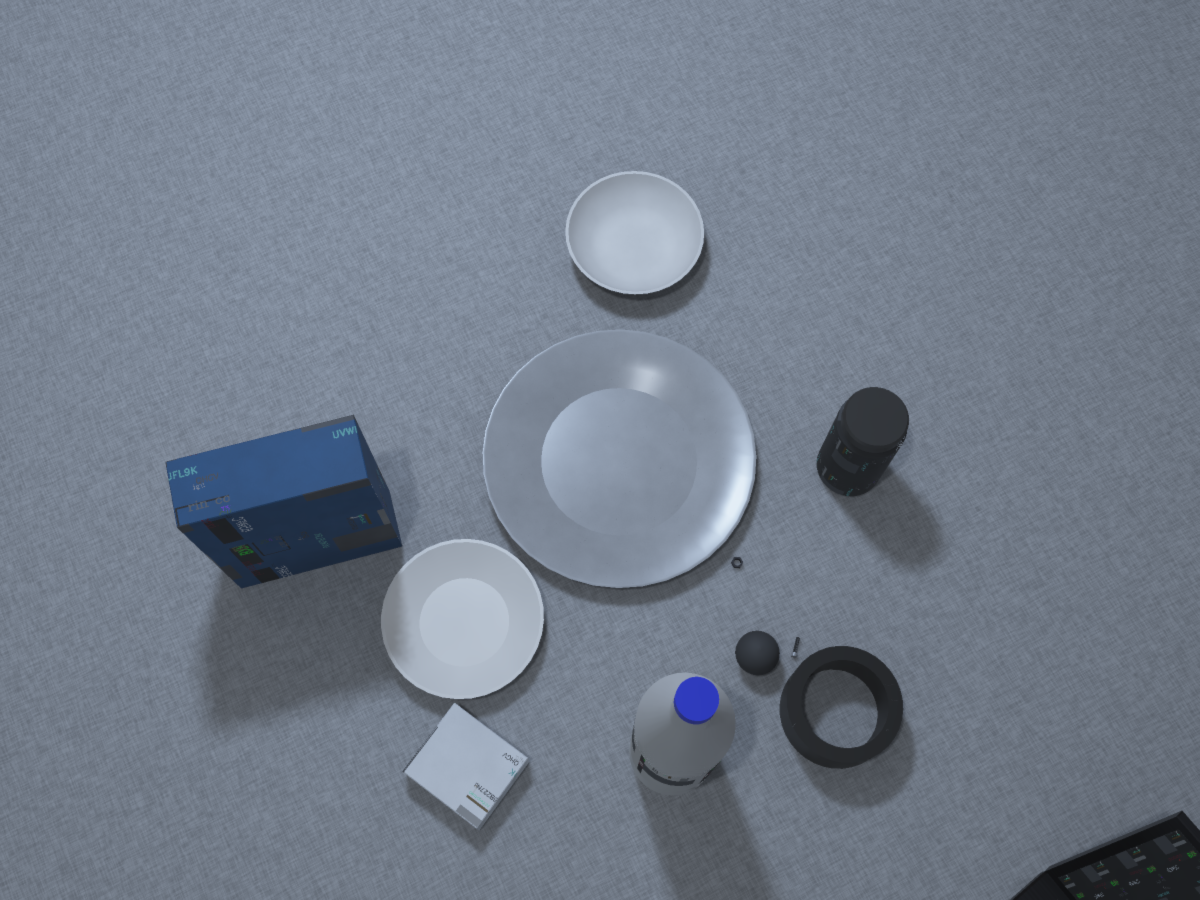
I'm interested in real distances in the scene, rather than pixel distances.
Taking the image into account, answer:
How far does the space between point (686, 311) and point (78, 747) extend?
699 millimetres

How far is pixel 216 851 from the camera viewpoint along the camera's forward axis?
1150 millimetres

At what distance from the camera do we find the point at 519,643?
120.0 cm

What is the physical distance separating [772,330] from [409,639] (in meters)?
0.467

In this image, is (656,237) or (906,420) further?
(656,237)

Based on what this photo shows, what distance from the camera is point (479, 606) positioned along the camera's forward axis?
4.003 feet

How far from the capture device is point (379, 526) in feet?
3.835

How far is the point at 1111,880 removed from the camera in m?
1.073

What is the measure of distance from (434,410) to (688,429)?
0.248 m

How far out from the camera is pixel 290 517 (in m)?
1.085

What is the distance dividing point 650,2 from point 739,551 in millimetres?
626

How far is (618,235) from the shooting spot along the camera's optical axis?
135.0 centimetres

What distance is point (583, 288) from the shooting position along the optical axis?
1334 millimetres

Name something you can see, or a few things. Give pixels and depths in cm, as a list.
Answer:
- box (285, 502): 105.0 cm

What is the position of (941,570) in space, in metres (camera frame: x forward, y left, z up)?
(1.239, -0.320, -0.113)

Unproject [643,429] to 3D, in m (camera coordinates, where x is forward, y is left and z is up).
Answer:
(1.279, -0.042, 0.020)
